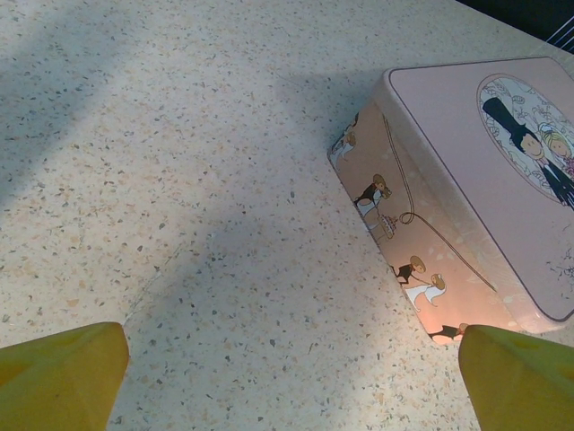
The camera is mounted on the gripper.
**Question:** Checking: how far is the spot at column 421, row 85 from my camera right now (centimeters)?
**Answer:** ~22.8 centimeters.

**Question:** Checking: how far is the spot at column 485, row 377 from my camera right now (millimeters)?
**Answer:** ~82 millimeters.

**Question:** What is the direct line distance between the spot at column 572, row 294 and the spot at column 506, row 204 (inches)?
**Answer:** ~2.3 inches.

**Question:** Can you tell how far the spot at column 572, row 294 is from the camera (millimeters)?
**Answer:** ~191 millimeters.

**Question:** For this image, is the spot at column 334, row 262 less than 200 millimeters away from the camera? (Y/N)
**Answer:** N.

